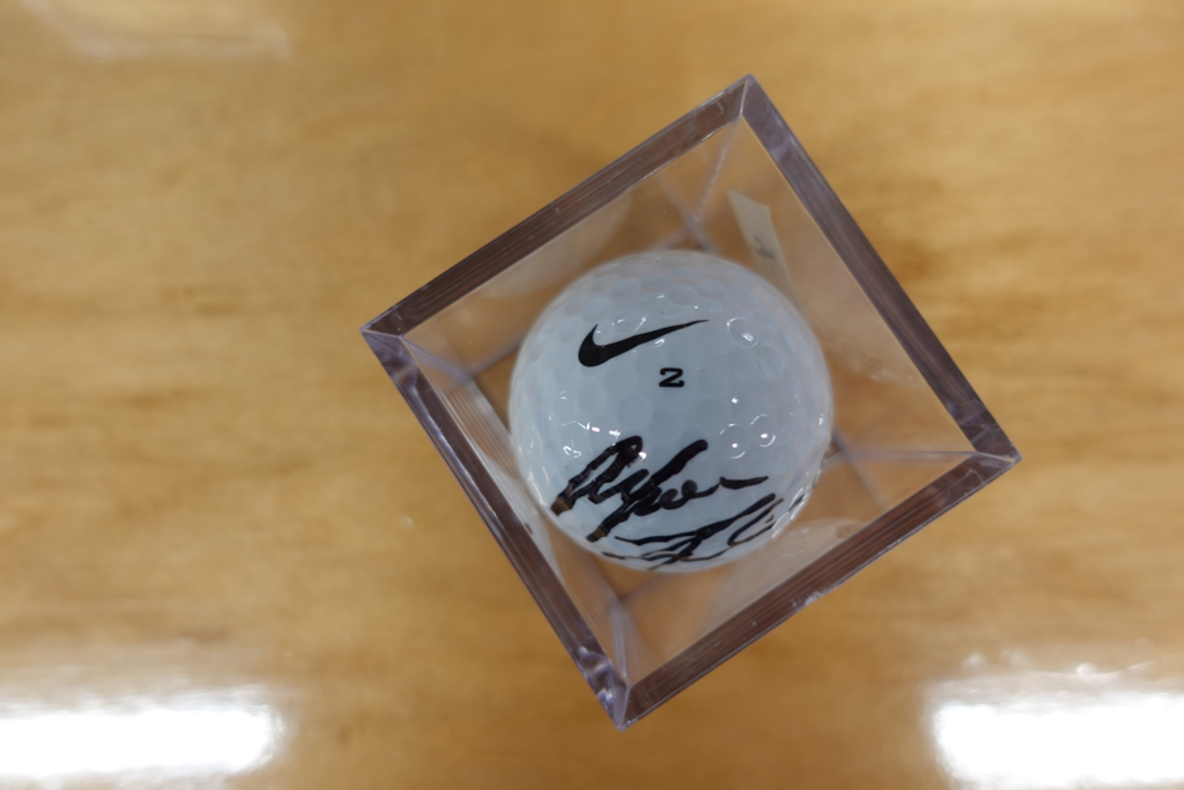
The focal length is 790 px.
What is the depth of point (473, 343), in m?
0.083
